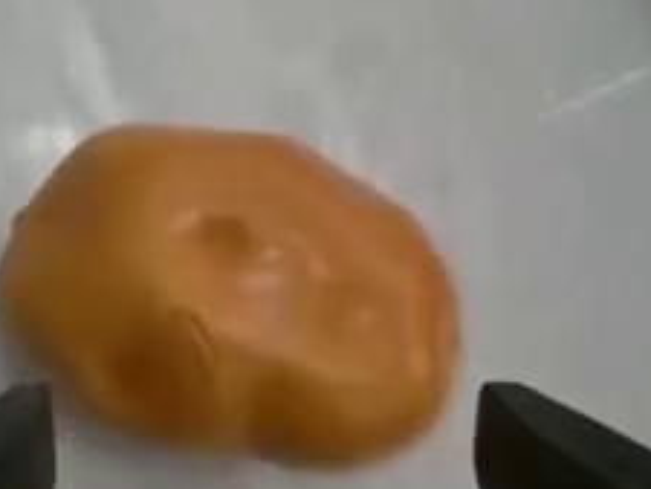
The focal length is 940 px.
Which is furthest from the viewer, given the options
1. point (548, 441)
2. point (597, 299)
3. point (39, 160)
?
point (597, 299)

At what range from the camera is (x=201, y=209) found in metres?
0.184

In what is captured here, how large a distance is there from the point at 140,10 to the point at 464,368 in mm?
126

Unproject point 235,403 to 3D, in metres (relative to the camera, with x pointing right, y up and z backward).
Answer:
(-0.019, -0.033, -0.194)

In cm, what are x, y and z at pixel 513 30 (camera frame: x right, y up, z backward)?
(5.1, 6.0, -27.4)

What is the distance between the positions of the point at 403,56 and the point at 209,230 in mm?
101

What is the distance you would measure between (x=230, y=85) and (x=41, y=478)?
16.4 cm

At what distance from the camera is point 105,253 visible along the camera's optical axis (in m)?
0.187

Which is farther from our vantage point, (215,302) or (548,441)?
(215,302)

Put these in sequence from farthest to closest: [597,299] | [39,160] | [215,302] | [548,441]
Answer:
[597,299]
[39,160]
[215,302]
[548,441]

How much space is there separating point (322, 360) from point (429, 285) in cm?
2.9

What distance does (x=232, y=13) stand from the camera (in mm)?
248

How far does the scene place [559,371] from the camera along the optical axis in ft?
0.860

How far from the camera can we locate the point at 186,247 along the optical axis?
0.606 ft

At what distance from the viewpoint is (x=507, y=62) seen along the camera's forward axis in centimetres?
27.2

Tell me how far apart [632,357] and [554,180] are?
5.3 centimetres

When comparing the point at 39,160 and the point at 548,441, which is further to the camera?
the point at 39,160

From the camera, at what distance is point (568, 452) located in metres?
0.088

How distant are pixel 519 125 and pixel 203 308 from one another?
0.399 feet

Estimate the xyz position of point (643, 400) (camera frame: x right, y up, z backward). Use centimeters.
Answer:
(8.5, -4.3, -26.9)

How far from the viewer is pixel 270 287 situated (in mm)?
189

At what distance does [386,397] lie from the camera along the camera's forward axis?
0.653ft

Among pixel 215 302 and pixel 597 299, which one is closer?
pixel 215 302
